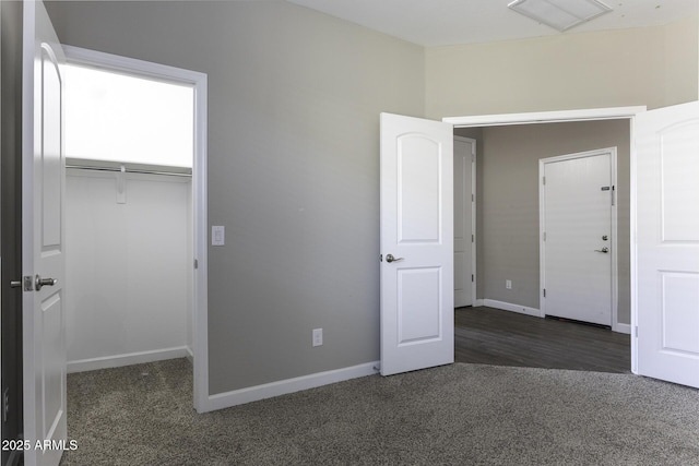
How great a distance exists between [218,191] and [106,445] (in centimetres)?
146

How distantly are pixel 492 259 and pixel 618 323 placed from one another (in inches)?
69.3

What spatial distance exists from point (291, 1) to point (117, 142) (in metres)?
1.73

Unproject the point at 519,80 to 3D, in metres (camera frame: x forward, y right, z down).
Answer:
(3.23, 1.38, -1.24)

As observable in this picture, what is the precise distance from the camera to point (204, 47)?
241cm

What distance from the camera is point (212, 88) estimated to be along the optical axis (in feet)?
7.98

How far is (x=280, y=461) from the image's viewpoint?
6.14 feet

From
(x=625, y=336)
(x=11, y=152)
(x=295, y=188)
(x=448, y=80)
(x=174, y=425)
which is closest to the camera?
(x=11, y=152)

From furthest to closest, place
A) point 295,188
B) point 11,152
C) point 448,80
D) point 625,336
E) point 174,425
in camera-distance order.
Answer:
point 625,336
point 448,80
point 295,188
point 174,425
point 11,152

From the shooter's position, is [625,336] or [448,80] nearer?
[448,80]

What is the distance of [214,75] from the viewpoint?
96.2 inches

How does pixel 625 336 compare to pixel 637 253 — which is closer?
pixel 637 253

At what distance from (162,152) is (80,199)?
70cm

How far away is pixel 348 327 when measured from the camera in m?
2.99

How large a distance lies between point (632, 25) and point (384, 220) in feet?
7.88

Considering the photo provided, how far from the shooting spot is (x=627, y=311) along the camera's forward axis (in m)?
4.32

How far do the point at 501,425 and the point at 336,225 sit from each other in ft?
5.37

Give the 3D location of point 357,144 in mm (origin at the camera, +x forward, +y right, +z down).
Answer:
(3027, 62, -675)

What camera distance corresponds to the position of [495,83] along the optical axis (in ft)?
10.7

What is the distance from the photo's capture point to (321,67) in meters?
2.85

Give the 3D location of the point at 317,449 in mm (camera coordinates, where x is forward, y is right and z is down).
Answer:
(1979, -161, 1079)

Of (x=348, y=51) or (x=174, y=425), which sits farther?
(x=348, y=51)

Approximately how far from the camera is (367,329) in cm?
308
